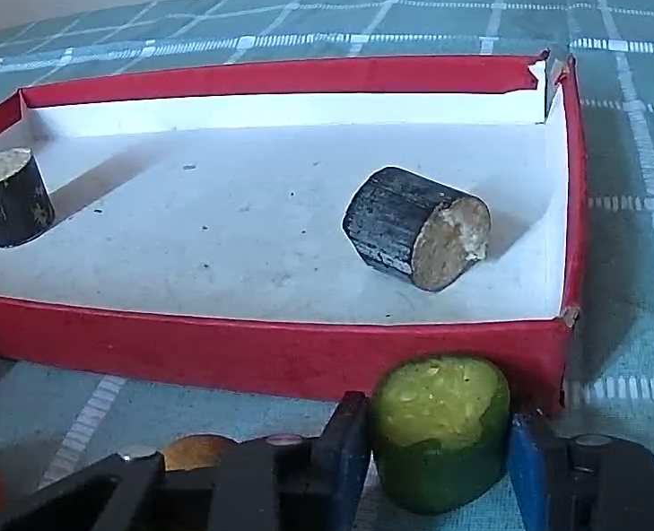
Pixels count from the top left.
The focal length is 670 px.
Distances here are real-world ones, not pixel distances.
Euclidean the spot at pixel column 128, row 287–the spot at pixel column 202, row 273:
3 cm
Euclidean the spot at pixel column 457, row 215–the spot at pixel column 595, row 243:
6 cm
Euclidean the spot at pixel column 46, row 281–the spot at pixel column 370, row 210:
14 cm
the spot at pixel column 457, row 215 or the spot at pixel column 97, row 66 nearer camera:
The spot at pixel column 457, row 215
